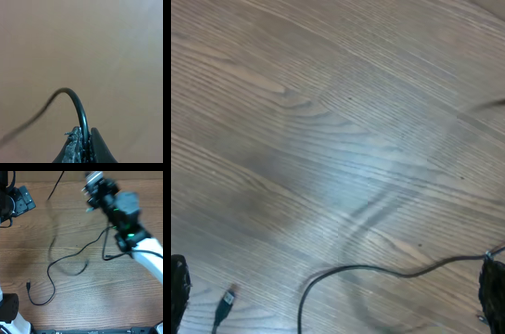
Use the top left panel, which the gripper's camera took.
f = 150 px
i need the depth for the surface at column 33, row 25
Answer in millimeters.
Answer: 483 mm.
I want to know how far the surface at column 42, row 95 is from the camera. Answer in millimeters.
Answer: Its depth is about 488 mm.
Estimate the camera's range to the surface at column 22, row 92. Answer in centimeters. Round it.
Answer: Roughly 52 cm.
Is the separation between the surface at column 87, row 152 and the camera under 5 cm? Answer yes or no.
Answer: no
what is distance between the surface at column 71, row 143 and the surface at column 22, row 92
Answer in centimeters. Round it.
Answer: It's about 49 cm.
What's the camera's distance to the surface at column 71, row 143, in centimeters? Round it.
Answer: Its depth is about 7 cm.
